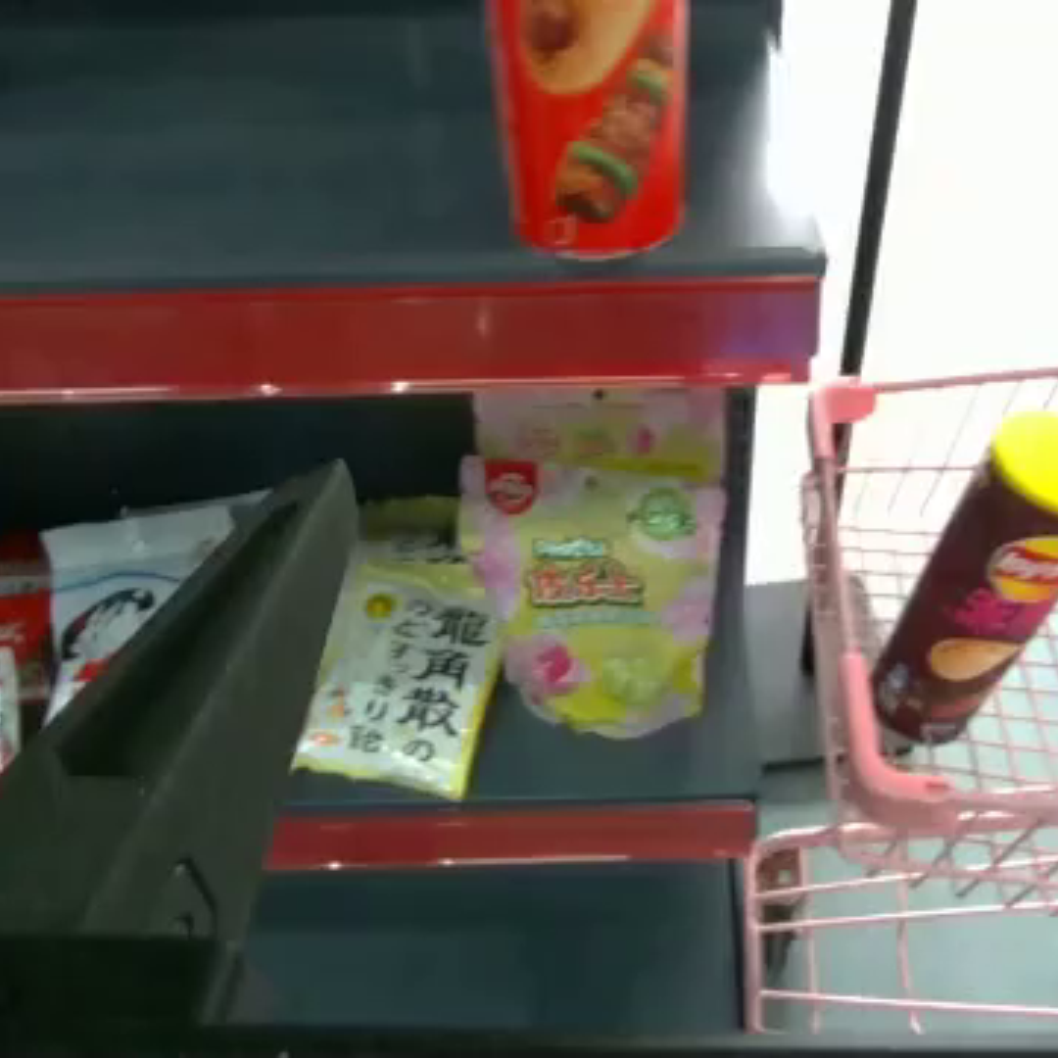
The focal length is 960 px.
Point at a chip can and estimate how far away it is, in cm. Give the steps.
Pixel: (586, 54)
Edge pixels: (504, 129), (683, 129)
Span in pixels = 683 - 504 = 179 px
Actual span: about 6.2 cm
Distance from the camera = focal length * actual span / span in pixels = 960 * 6.2 / 179 = 33.3 cm
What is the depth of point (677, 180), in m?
0.354
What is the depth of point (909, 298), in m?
2.103
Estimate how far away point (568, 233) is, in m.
0.355
